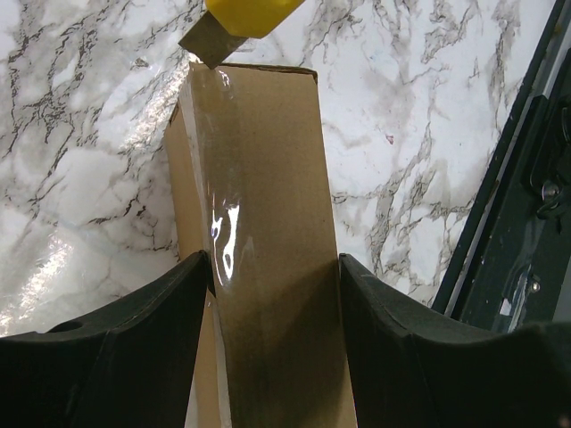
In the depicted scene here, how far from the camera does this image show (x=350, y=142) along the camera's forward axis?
25.9cm

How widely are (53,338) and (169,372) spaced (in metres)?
0.04

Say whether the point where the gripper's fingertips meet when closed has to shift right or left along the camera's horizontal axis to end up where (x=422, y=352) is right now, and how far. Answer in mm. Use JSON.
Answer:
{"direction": "right", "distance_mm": 28}

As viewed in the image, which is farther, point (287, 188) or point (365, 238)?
point (365, 238)

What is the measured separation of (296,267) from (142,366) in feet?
0.20

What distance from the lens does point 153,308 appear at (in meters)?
0.09

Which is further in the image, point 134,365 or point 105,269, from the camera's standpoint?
point 105,269

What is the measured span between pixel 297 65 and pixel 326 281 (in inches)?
6.73

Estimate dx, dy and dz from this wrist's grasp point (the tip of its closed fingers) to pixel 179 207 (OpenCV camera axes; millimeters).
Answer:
(-50, -25, 34)

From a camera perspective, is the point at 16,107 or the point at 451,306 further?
the point at 451,306

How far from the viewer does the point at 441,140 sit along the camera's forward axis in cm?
30.2

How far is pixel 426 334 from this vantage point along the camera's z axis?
0.218ft

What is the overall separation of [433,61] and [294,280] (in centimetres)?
26.8

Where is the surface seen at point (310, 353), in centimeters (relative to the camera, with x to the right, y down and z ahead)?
(0.8, 4.9, 12.5)

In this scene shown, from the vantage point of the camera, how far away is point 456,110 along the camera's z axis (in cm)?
31.2

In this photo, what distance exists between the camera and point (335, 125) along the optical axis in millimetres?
254

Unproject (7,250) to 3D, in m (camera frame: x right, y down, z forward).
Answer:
(-0.136, 0.015, 0.167)

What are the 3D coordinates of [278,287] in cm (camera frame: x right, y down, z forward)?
(-0.3, 2.4, 12.2)

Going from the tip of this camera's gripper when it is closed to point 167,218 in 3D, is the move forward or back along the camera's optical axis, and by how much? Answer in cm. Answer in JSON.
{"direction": "forward", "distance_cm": 5.1}

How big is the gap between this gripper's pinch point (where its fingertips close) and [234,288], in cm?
3.6

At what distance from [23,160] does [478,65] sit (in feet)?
1.21

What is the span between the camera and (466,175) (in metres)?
0.31

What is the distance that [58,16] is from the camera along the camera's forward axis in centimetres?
18.0

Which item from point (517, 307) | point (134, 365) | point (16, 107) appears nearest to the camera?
point (134, 365)

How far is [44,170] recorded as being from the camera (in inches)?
6.89

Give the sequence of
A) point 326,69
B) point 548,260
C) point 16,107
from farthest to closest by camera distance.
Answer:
point 548,260, point 326,69, point 16,107
